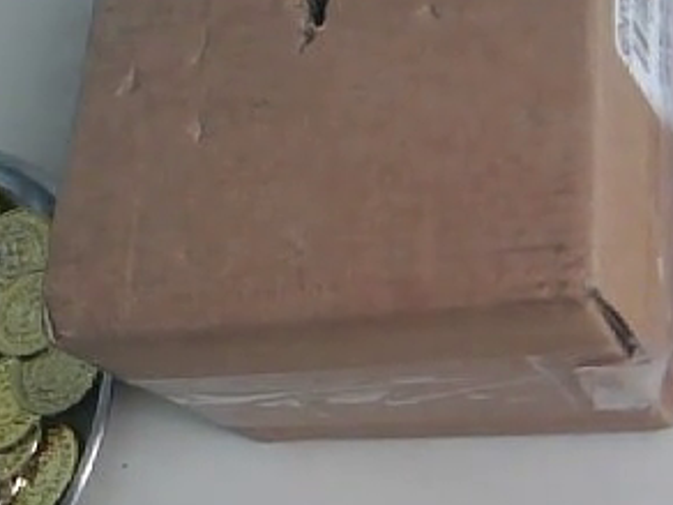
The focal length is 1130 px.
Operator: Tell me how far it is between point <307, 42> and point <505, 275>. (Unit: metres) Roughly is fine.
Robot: 0.08 metres
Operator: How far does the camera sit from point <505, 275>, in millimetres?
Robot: 228 millimetres
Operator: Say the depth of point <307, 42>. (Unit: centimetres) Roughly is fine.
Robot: 28 centimetres
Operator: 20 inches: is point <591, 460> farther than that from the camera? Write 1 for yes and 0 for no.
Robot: 0
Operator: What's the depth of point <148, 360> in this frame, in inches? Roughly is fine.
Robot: 11 inches
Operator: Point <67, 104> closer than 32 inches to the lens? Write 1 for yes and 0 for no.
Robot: 1
